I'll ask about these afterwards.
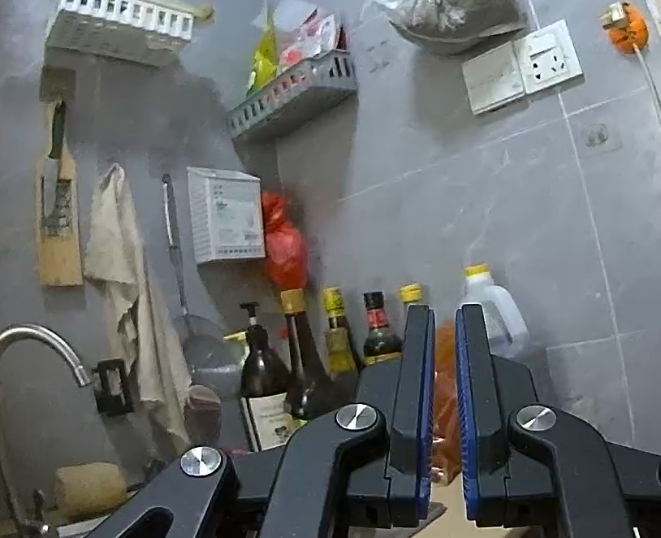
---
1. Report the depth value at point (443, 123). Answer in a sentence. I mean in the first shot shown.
It's about 71.5 cm away.
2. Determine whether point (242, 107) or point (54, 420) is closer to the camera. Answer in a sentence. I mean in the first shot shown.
Point (54, 420) is the nearer one.
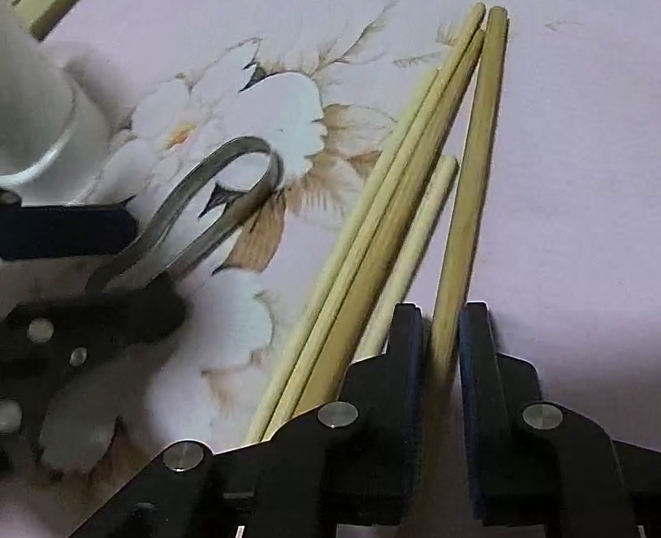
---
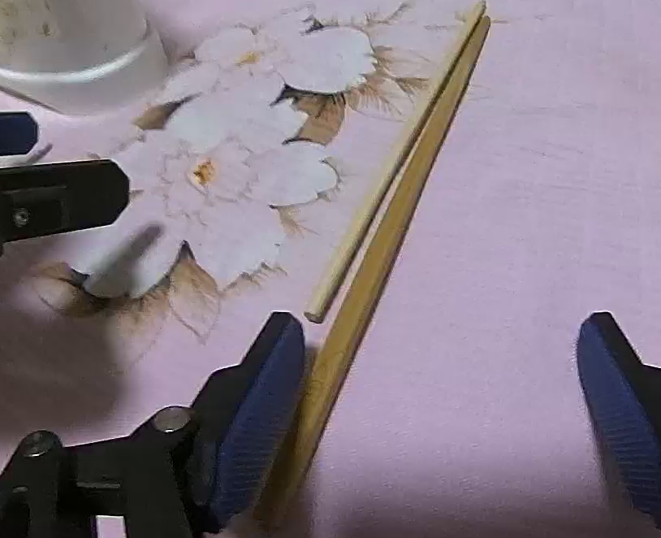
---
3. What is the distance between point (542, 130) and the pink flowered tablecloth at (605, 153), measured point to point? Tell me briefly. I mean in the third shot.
Estimated: 2.6 cm.
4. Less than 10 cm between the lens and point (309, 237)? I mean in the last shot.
Nope
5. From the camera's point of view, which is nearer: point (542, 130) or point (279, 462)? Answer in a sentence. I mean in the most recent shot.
Point (279, 462) is closer.
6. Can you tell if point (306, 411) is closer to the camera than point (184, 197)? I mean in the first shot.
Yep
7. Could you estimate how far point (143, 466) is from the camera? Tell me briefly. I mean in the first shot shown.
70.6 cm.
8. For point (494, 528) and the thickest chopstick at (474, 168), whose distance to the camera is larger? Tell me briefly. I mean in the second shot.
The thickest chopstick at (474, 168).
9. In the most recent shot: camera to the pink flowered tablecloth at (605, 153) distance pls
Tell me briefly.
Estimated at 16.0 cm.
